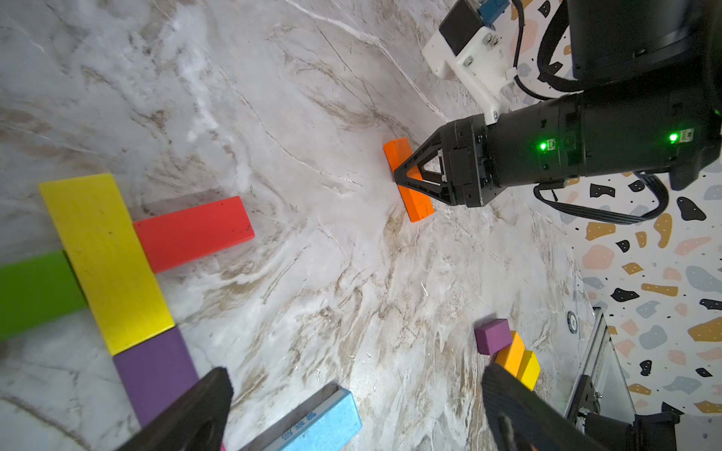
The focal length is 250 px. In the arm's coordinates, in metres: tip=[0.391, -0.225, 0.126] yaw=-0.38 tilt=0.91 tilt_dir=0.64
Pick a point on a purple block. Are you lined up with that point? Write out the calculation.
Purple block: at (156, 370)
Spot straight below the gripper: (270, 345)
Gap right in the image ≈ -0.064 m
Gap up in the image ≈ -0.006 m
Image right, in the arm's axes = (cos(yaw), sin(yaw)) = (cos(-0.38), sin(-0.38)) = (0.929, -0.371)
Image up, in the arm's axes = (-sin(yaw), cos(yaw)) = (0.371, 0.929)
Move = gap right × image right + gap up × image up = -0.064 × (0.929, -0.371) + (-0.006) × (0.371, 0.929) = (-0.062, 0.018) m
Goal = tip + move = (0.391, -0.225) + (-0.062, 0.018) = (0.329, -0.207) m
Length of the move = √((-0.062)² + 0.018²) = 0.065 m
Lined up (within 0.02 m)? 0.065 ≥ 0.02, so no
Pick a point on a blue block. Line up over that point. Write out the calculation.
Blue block: at (329, 426)
Spot straight below the gripper: (270, 345)
Gap right in the image ≈ 0.043 m
Gap up in the image ≈ -0.054 m
Image right, in the arm's axes = (cos(yaw), sin(yaw)) = (cos(-0.38), sin(-0.38)) = (0.929, -0.371)
Image up, in the arm's axes = (-sin(yaw), cos(yaw)) = (0.371, 0.929)
Move = gap right × image right + gap up × image up = 0.043 × (0.929, -0.371) + (-0.054) × (0.371, 0.929) = (0.020, -0.066) m
Goal = tip + move = (0.391, -0.225) + (0.020, -0.066) = (0.411, -0.291) m
Length of the move = √(0.020² + (-0.066)²) = 0.069 m
Lined up already (within 0.02 m)? 0.069 ≥ 0.02, so no
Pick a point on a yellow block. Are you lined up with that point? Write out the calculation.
Yellow block: at (84, 201)
Spot straight below the gripper: (270, 345)
Gap right in the image ≈ -0.109 m
Gap up in the image ≈ 0.075 m
Image right, in the arm's axes = (cos(yaw), sin(yaw)) = (cos(-0.38), sin(-0.38)) = (0.929, -0.371)
Image up, in the arm's axes = (-sin(yaw), cos(yaw)) = (0.371, 0.929)
Move = gap right × image right + gap up × image up = -0.109 × (0.929, -0.371) + 0.075 × (0.371, 0.929) = (-0.073, 0.110) m
Goal = tip + move = (0.391, -0.225) + (-0.073, 0.110) = (0.318, -0.115) m
Length of the move = √((-0.073)² + 0.110²) = 0.132 m
Lined up (within 0.02 m)? 0.132 ≥ 0.02, so no
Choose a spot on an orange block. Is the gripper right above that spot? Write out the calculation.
Orange block: at (397, 149)
Spot straight below the gripper: (270, 345)
Gap right in the image ≈ 0.117 m
Gap up in the image ≈ 0.182 m
Image right, in the arm's axes = (cos(yaw), sin(yaw)) = (cos(-0.38), sin(-0.38)) = (0.929, -0.371)
Image up, in the arm's axes = (-sin(yaw), cos(yaw)) = (0.371, 0.929)
Move = gap right × image right + gap up × image up = 0.117 × (0.929, -0.371) + 0.182 × (0.371, 0.929) = (0.176, 0.126) m
Goal = tip + move = (0.391, -0.225) + (0.176, 0.126) = (0.567, -0.099) m
Length of the move = √(0.176² + 0.126²) = 0.216 m
Lined up (within 0.02 m)? 0.216 ≥ 0.02, so no
